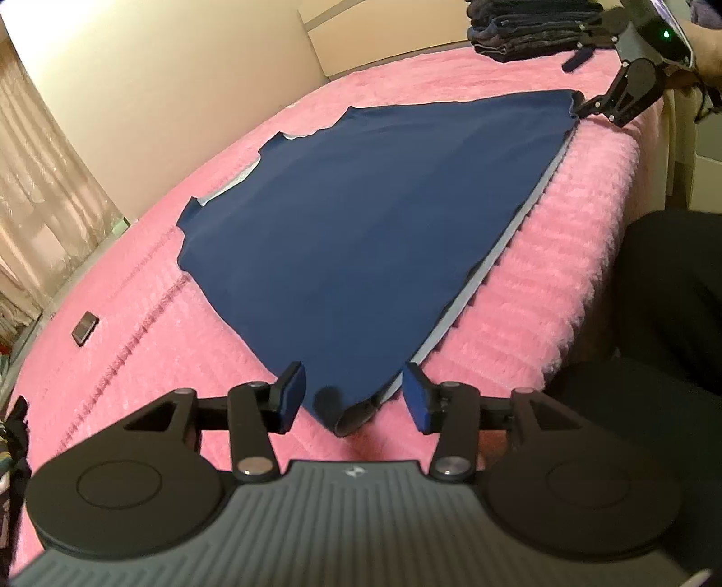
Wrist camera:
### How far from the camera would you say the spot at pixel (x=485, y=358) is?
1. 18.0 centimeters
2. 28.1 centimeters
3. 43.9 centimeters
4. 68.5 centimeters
1.

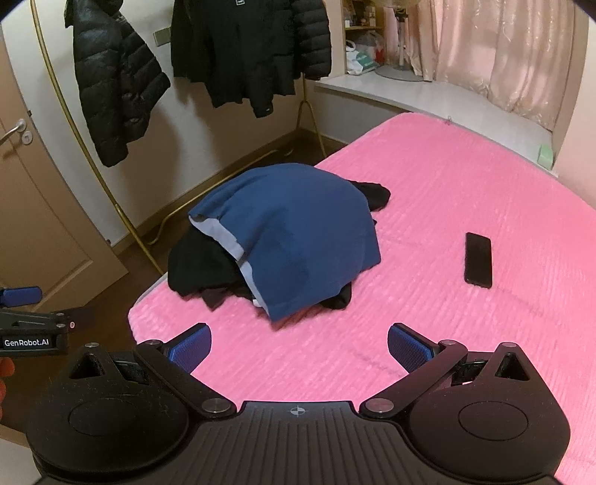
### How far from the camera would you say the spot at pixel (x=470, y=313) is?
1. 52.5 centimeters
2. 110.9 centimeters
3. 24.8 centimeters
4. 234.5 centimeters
1.

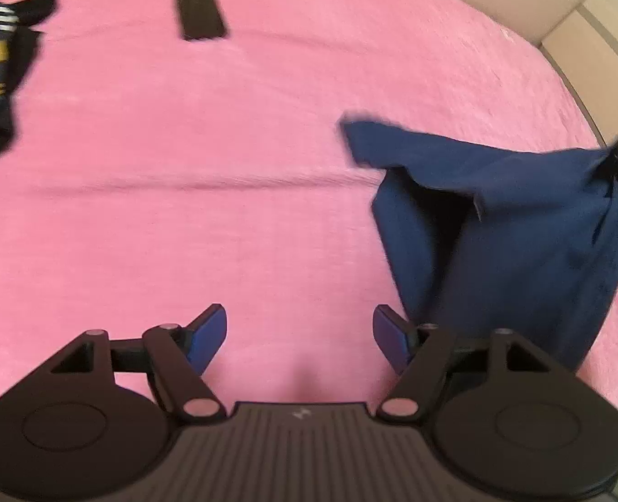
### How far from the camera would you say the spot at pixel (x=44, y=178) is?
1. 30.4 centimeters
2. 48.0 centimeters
1.

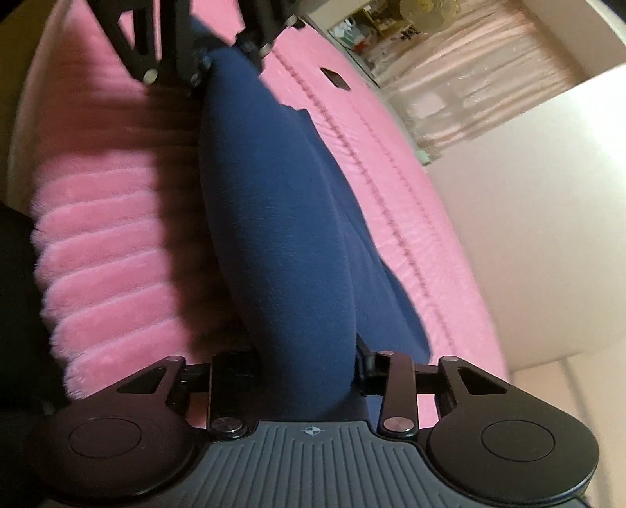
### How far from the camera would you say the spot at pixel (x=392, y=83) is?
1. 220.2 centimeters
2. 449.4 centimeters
1.

